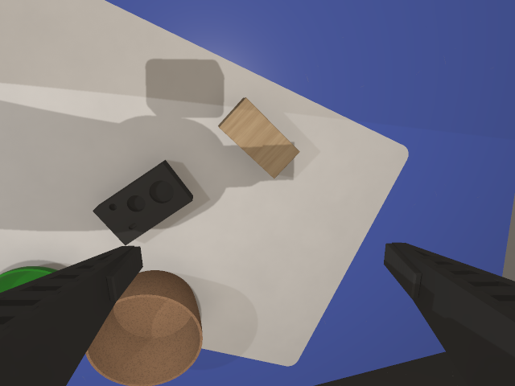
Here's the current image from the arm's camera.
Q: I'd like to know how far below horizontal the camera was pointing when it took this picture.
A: about 70 deg
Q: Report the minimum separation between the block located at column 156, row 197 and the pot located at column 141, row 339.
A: about 4.7 cm
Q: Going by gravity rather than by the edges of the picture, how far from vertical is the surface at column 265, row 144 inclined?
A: about 90 deg
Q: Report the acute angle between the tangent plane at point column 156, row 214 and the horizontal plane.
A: about 0 deg
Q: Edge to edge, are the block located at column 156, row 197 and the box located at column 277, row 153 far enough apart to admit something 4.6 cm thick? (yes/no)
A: yes
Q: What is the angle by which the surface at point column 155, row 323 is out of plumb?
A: about 90 deg
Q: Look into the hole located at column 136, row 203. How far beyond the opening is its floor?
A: about 0.8 cm
